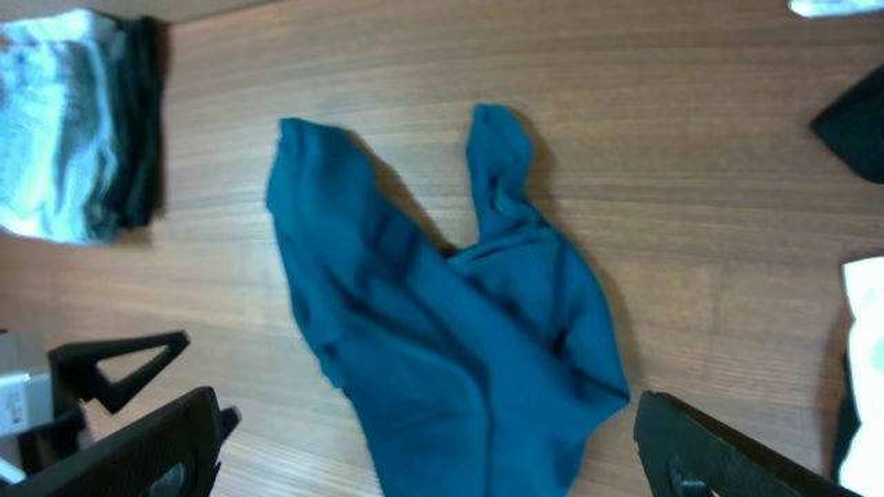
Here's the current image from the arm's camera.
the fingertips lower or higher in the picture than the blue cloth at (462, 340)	lower
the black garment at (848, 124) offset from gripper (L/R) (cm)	right by 28.7
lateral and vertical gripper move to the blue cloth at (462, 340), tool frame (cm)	right by 1.9, down by 15.8
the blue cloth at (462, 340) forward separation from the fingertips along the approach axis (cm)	24.2
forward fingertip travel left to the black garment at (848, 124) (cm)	24.9
